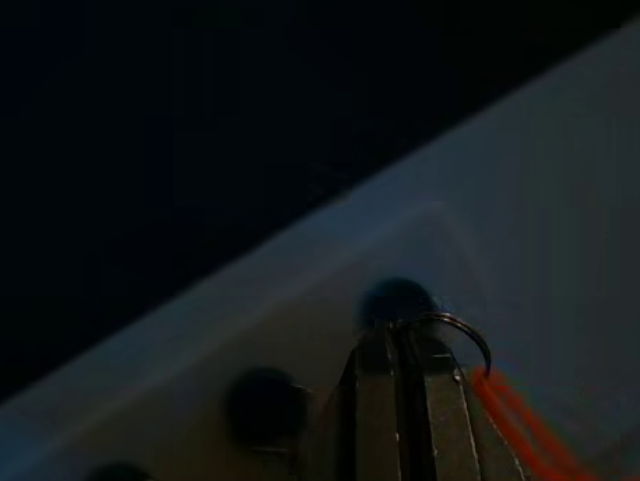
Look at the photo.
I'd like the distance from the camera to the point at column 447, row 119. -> 150 mm
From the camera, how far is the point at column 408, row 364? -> 91 mm
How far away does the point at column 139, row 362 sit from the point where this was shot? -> 136 mm
